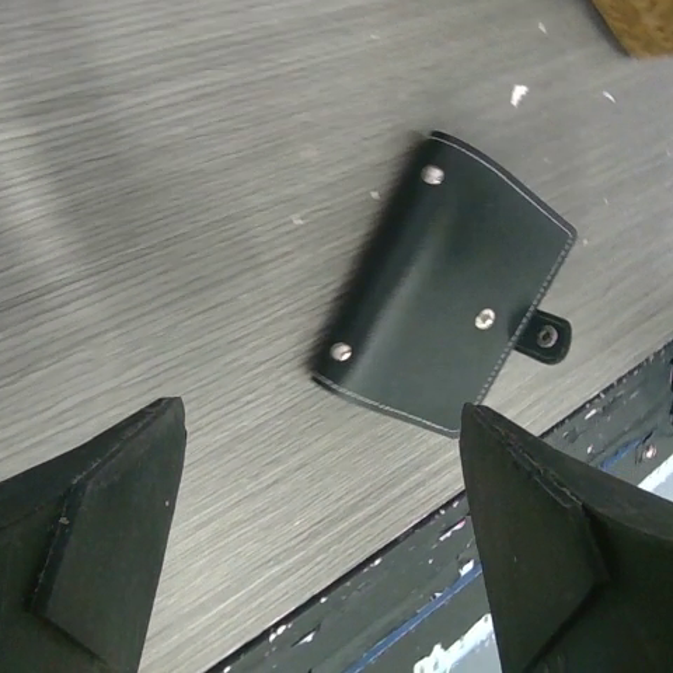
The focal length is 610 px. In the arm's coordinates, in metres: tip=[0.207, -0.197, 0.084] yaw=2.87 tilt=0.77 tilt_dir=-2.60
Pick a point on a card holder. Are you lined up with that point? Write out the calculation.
Card holder: pixel (473, 241)
Going straight down, the gripper lands at: (199, 332)
Error right in the image ≈ 0.108 m
Error up in the image ≈ 0.024 m
Image right, in the arm's axes = (cos(yaw), sin(yaw)) = (cos(2.87), sin(2.87)) = (-0.963, 0.268)
Image up, in the arm's axes = (-sin(yaw), cos(yaw)) = (-0.268, -0.963)
Move = error right × image right + error up × image up = 0.108 × (-0.963, 0.268) + 0.024 × (-0.268, -0.963) = (-0.110, 0.006) m
New position = tip + move = (0.207, -0.197) + (-0.110, 0.006) = (0.097, -0.191) m
Length of the move = √((-0.110)² + 0.006²) = 0.110 m
Lined up (within 0.02 m)? 0.110 ≥ 0.02, so no
